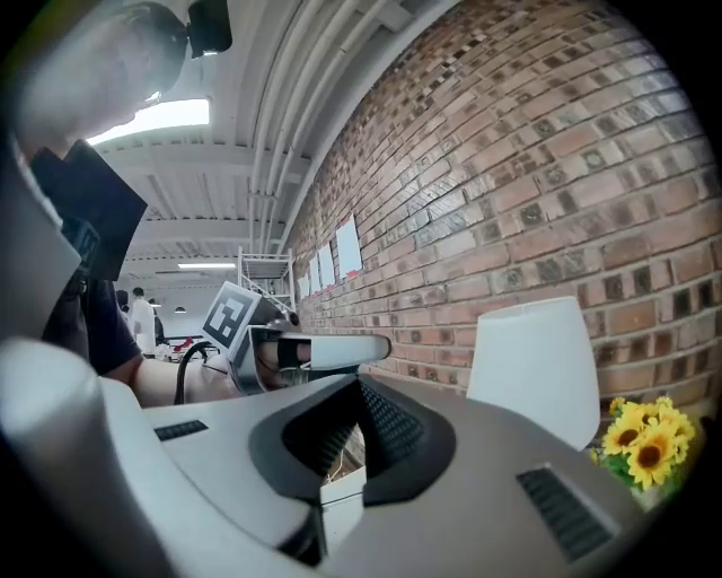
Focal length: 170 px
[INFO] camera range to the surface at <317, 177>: 126.8 centimeters
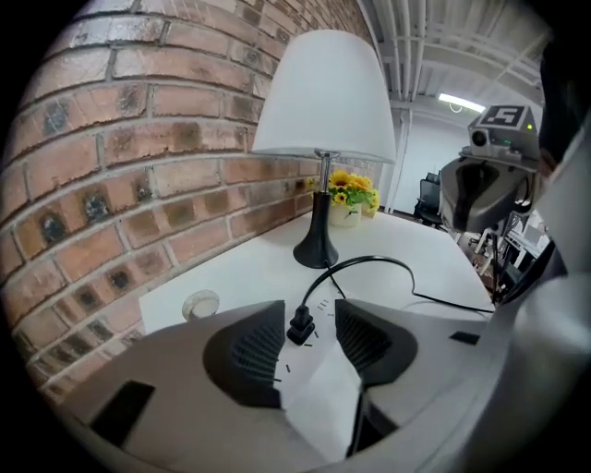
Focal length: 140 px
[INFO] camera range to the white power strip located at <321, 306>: 17.7 centimeters
